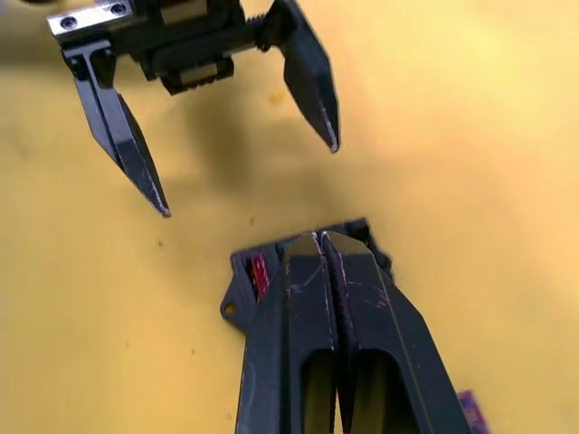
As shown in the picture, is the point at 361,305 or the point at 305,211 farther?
the point at 305,211

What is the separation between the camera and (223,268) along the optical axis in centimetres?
17.2

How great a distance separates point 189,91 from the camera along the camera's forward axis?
0.741ft

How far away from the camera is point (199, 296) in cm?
16.4

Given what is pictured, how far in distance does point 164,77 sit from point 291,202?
0.317 feet

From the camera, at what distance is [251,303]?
0.519 feet

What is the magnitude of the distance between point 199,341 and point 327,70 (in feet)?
0.444

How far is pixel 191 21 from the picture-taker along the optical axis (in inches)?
6.44

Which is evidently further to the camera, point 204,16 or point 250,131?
point 250,131

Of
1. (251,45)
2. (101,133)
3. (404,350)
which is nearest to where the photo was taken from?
(404,350)

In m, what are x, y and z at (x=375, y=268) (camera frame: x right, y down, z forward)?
(0.018, 0.011, 0.074)

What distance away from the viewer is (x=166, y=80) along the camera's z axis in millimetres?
190

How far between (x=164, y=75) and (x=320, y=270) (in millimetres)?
159

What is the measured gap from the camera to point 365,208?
0.197 meters

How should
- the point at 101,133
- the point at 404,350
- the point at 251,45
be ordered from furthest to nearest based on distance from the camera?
the point at 251,45 > the point at 101,133 > the point at 404,350

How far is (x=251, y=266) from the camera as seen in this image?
0.551 feet

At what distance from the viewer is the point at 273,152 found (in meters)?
0.212

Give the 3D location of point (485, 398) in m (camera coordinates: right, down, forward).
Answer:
(0.086, 0.081, 0.153)

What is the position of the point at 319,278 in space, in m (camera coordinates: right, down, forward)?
(0.006, 0.013, 0.071)

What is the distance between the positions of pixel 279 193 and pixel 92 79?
103 mm
